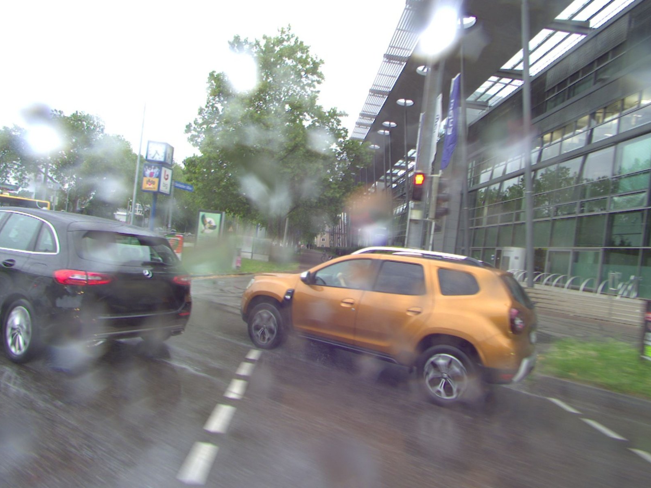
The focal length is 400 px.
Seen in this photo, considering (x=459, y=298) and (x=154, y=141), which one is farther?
(x=154, y=141)

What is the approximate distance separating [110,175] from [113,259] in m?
61.6

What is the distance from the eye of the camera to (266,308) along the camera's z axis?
5953mm

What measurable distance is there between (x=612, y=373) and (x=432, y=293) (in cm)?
343

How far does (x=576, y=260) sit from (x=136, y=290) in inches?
1097

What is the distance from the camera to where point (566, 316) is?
14.8m

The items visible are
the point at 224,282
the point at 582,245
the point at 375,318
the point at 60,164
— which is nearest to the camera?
the point at 375,318

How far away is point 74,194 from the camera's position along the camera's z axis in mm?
71692

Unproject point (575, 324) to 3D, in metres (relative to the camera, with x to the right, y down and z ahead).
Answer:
(8.07, 2.50, 12.83)

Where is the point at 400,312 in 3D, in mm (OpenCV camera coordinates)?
(914, 804, 4811)

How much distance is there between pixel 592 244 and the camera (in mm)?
24192

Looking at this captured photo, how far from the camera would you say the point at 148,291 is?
4223 mm

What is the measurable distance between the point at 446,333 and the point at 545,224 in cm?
2907

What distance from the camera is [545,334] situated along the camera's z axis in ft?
13.9

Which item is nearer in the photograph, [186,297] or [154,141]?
[186,297]

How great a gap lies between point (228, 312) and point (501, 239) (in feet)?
109

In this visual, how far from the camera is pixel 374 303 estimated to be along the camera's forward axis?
16.4 ft

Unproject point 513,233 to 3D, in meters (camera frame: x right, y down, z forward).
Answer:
(15.68, -0.82, 33.31)

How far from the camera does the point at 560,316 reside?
15.0 meters

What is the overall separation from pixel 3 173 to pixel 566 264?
66207 millimetres

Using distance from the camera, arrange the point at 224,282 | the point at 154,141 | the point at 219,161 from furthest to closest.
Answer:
the point at 219,161 → the point at 154,141 → the point at 224,282

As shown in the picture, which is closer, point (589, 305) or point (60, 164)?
point (589, 305)

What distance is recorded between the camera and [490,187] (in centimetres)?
3859
